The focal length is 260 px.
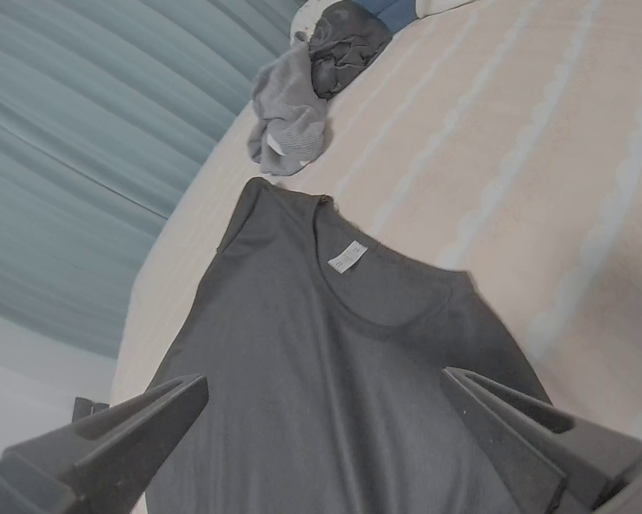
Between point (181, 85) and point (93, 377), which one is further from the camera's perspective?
point (93, 377)

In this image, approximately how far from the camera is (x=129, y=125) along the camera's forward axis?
111.8 centimetres

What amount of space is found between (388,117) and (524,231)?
0.206m

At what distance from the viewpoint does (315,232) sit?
261 millimetres

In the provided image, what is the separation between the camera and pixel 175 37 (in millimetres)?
958

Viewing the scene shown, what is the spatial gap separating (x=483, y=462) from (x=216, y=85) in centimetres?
165.2

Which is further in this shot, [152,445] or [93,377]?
[93,377]

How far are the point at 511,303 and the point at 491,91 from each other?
0.626 feet

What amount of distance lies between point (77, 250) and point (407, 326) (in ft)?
6.810

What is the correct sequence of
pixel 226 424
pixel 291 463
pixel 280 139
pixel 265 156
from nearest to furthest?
pixel 291 463
pixel 226 424
pixel 280 139
pixel 265 156

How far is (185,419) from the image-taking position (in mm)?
73

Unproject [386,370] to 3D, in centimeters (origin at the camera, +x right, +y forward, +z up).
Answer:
(4.4, 16.3, -7.6)

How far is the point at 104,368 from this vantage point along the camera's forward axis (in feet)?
6.070

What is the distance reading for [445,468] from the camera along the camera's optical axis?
0.362ft

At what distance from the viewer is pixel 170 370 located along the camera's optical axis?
398mm

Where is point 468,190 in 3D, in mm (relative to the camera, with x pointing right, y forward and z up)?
(109, 172, 48)

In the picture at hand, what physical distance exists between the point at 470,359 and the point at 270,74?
438 millimetres

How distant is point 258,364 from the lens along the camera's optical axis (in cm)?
25.1

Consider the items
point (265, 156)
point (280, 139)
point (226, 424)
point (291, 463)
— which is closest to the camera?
point (291, 463)

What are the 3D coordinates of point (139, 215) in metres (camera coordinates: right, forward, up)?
(-1.154, 1.421, 0.254)

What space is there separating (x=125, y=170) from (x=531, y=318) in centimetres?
177.1

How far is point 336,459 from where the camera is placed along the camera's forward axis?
15.3cm

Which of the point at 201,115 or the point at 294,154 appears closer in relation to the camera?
the point at 294,154
